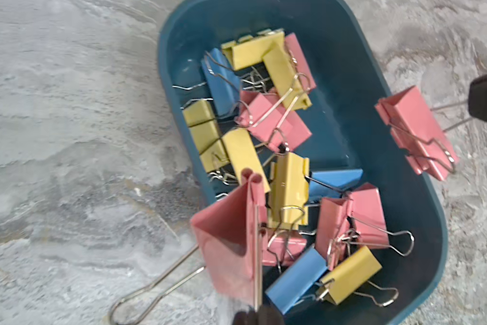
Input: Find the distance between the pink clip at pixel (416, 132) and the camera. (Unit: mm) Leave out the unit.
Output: 207
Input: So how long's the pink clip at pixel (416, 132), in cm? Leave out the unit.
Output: 6.0
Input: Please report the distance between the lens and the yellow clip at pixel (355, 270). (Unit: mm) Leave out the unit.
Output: 256
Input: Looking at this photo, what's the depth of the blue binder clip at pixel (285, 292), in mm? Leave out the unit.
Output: 239
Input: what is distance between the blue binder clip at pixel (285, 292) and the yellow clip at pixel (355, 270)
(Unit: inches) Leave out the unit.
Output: 2.4
